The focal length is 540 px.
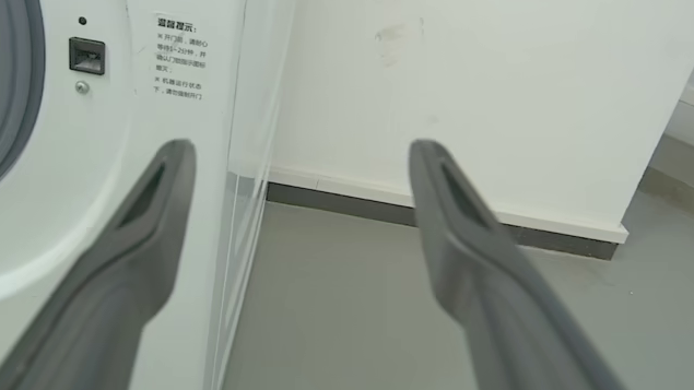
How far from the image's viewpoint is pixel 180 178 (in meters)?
0.098

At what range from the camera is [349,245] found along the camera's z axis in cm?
100.6

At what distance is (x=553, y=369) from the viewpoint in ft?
0.234

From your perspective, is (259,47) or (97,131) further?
(259,47)

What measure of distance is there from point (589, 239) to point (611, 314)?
0.535ft

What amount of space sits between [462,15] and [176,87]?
69.6 cm

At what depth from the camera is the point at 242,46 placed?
0.991ft

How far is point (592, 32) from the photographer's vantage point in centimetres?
90.7

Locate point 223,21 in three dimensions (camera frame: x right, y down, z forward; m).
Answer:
(-0.069, -0.097, 0.289)

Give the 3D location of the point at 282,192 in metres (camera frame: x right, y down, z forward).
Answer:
(-0.129, -0.006, 1.071)

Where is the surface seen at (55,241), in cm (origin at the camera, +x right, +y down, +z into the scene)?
(-22.2, 3.7, 39.7)

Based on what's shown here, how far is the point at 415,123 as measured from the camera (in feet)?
3.259

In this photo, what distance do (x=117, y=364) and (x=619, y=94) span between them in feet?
3.416

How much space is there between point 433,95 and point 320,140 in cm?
22.3

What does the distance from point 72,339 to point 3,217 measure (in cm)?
39.3

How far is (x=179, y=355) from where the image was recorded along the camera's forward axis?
434 millimetres

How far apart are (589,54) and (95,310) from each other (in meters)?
0.994

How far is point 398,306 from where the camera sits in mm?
897

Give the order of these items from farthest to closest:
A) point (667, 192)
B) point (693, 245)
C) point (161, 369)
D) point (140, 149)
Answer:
point (667, 192), point (693, 245), point (161, 369), point (140, 149)

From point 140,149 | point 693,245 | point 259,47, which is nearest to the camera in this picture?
point 140,149

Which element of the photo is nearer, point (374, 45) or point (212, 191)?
point (212, 191)

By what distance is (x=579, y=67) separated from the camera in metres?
0.939
